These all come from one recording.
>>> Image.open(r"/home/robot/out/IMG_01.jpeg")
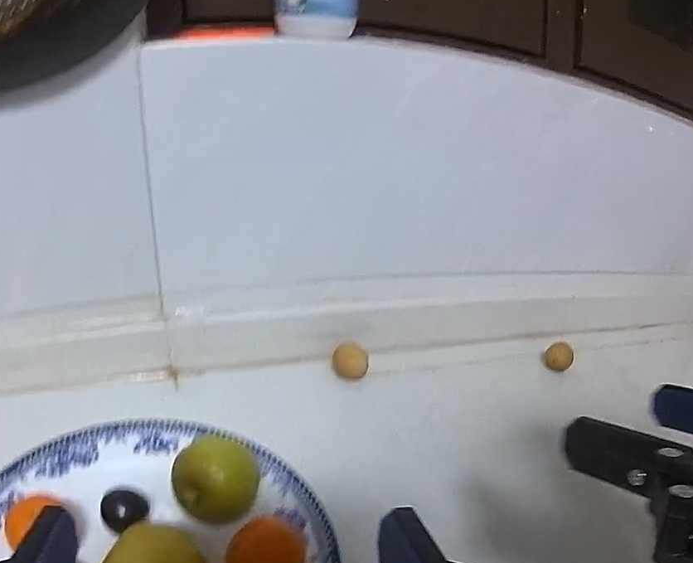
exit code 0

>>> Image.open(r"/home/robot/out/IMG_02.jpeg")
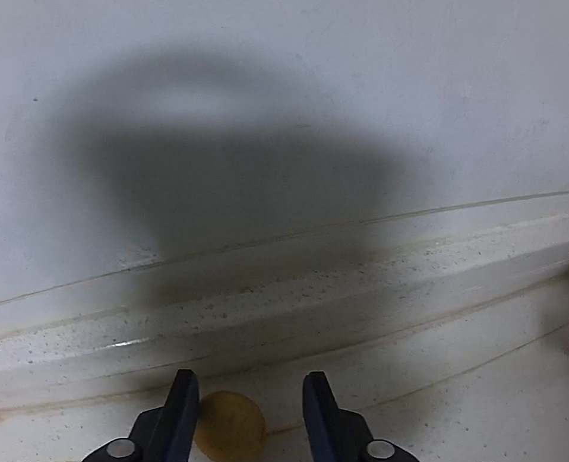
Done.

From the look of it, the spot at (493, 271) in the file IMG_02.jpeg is 13.9 centimetres from the camera.
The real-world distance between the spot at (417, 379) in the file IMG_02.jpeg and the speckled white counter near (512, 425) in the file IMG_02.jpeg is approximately 5.5 centimetres.
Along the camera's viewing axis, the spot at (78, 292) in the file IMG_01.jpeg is 33.6 centimetres out.
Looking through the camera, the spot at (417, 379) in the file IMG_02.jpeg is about 14.2 centimetres away.
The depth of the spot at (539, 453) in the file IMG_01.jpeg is 33.9 centimetres.
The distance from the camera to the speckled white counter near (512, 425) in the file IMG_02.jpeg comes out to 12.7 centimetres.
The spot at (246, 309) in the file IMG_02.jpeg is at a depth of 11.4 centimetres.
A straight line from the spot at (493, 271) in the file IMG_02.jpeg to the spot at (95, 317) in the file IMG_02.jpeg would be 15.6 centimetres long.
